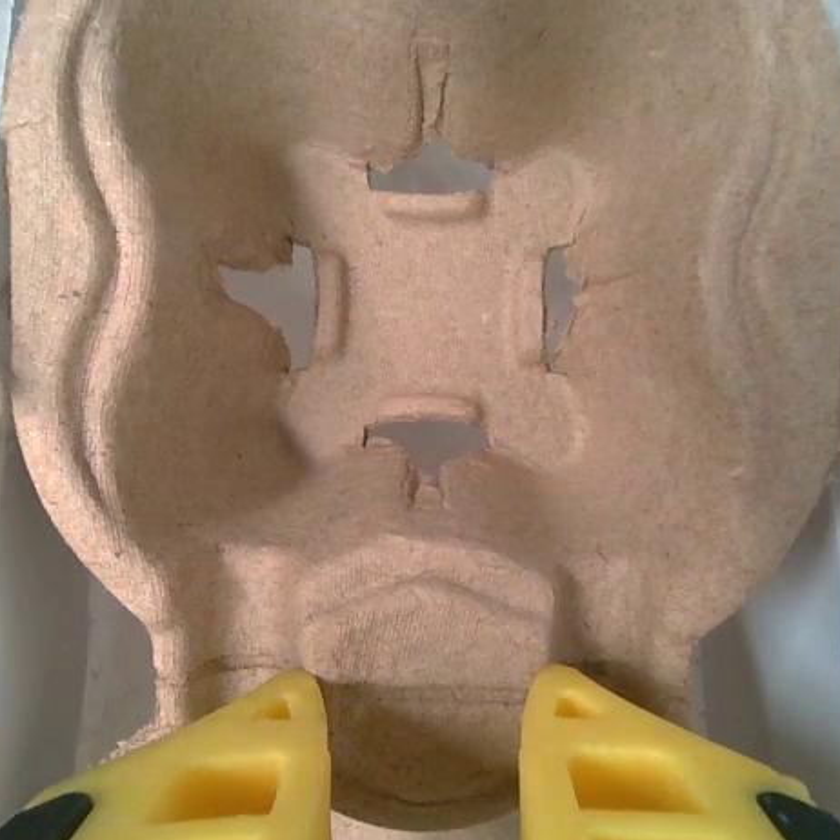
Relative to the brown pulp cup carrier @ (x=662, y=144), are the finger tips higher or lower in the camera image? lower
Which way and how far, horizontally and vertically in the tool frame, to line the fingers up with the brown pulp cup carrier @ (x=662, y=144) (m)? right by 0.033 meters and up by 0.067 meters
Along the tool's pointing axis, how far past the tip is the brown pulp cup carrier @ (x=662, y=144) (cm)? 4.0 centimeters
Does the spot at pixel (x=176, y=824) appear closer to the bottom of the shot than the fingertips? yes
